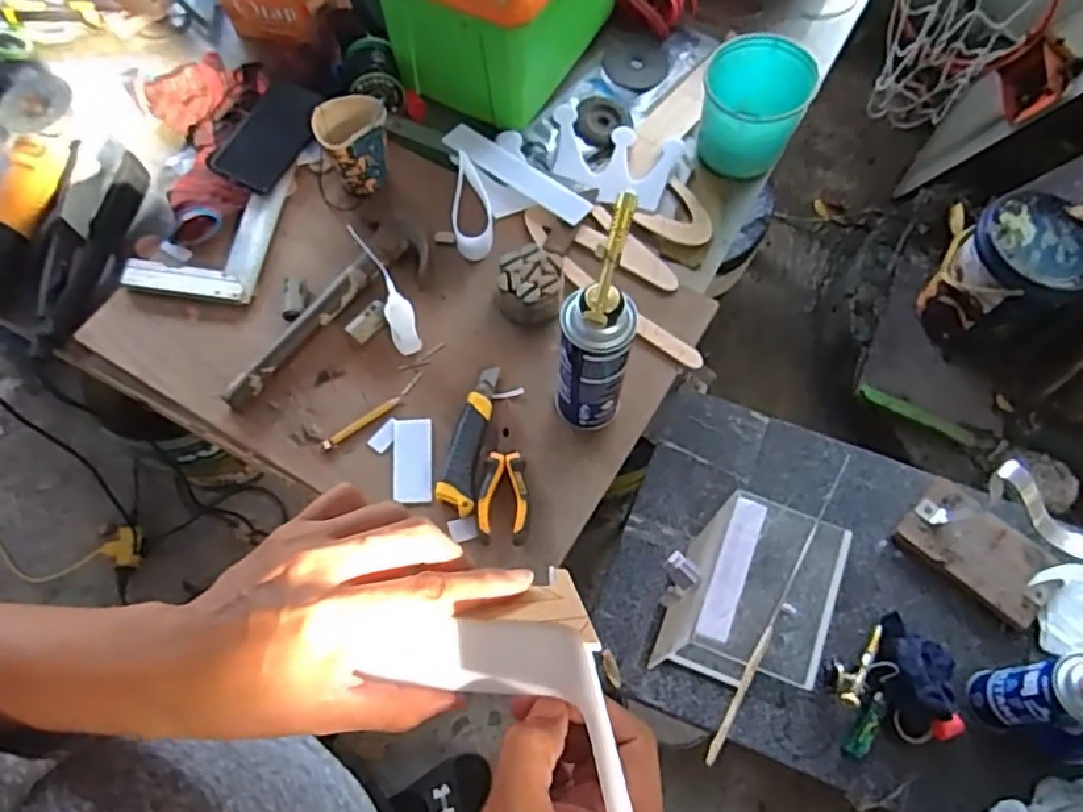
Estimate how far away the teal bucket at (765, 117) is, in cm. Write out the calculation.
Endpoints: (757, 34), (757, 179)
Actual size ≈ 17.5 cm
Size in pixels = 179 − 34 = 145 px
Focal length ≈ 740 px
Depth = focal length × actual size / size in pixels = 740 × 17.5 / 145 = 89.3 cm
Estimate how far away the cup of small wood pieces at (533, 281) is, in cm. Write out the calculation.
Endpoints: (529, 244), (529, 327)
Actual size ≈ 9.2 cm
Size in pixels = 327 − 244 = 83 px
Depth = focal length × actual size / size in pixels = 740 × 9.2 / 83 = 82.0 cm
